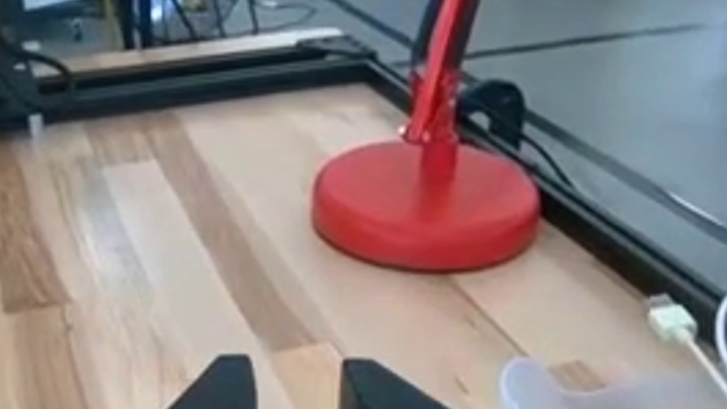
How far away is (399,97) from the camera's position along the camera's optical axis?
795 millimetres

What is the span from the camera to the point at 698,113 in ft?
10.03

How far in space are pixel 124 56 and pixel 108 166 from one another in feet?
0.76

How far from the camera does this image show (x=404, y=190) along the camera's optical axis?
0.59 metres

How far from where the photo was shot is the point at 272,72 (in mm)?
822

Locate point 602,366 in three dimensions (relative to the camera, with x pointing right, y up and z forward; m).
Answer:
(0.119, -0.083, 0.479)

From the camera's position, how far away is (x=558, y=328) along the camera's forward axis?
0.51 m

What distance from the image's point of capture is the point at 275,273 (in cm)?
54.2

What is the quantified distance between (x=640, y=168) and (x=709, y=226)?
35.9cm

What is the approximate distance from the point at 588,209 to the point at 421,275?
0.13 m

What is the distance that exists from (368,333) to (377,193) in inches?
4.80

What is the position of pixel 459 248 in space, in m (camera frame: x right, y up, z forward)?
(0.055, -0.027, 0.549)

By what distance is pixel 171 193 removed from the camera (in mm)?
630

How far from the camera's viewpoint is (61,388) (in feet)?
1.41

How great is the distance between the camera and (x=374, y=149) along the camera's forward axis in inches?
25.37

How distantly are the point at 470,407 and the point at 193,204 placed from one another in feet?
0.86

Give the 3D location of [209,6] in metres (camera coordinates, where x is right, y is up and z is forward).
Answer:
(-0.613, 0.778, 3.479)

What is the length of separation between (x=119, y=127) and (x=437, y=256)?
32.3 cm
